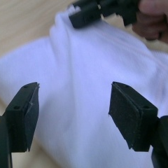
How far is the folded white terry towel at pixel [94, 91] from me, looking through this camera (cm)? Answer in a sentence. The range from the camera to the folded white terry towel at pixel [94, 91] is 19.8 cm.
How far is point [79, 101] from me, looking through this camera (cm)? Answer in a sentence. The range from the camera to point [79, 101] is 18.3 cm.
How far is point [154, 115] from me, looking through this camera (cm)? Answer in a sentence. The range from the camera to point [154, 115] is 7.3 cm.
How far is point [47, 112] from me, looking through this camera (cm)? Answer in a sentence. The range from the camera to point [47, 112] is 16.5 cm.
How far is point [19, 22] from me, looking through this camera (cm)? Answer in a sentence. The range from the camera to point [19, 22] is 24.0 cm.
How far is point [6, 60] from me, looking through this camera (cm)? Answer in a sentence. The range from the camera to point [6, 60] is 17.9 cm.
